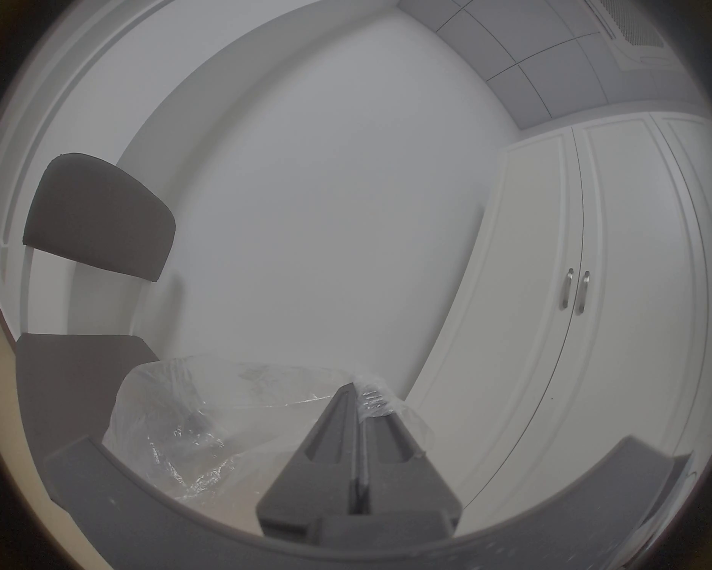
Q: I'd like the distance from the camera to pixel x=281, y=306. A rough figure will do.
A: about 66 centimetres
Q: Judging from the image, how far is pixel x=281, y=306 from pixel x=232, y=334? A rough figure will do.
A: about 20 centimetres
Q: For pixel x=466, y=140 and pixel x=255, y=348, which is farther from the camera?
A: pixel x=466, y=140
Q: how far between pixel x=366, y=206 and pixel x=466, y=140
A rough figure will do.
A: about 84 centimetres
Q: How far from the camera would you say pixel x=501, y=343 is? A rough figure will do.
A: about 46 centimetres
